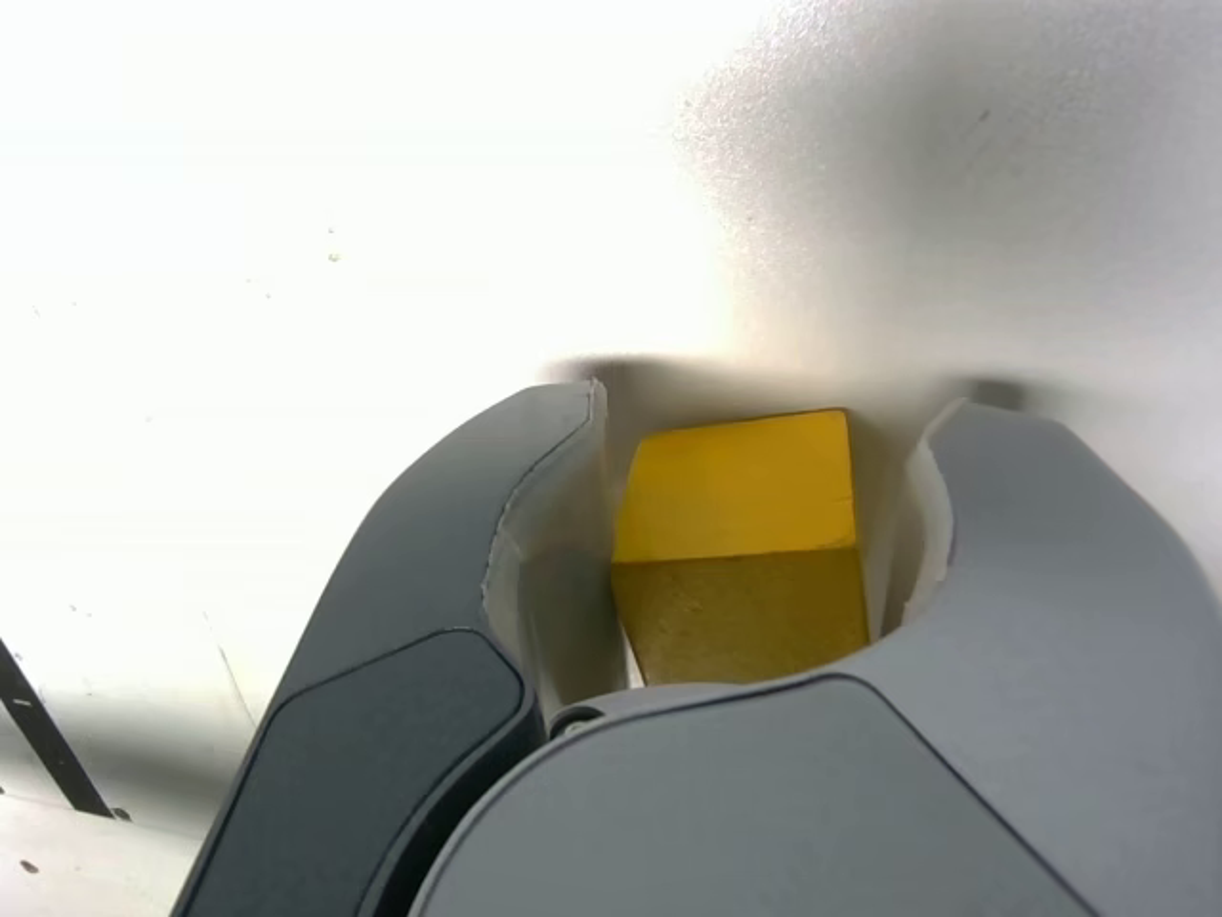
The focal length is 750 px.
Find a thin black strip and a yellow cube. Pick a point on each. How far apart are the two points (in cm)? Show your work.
Thin black strip: pixel (58, 749), depth ≈ 28.6 cm
Yellow cube: pixel (736, 568), depth ≈ 11.6 cm
Difference across the image ≈ 25.1 cm
Depth difference = 28.6 − 11.6 = 17.0 cm
Distance = √(difference across the image² + depth difference²) = √(25.1² + 17.0²) = 30.3 cm
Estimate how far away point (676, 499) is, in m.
0.129
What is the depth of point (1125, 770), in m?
0.054
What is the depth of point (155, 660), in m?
0.240
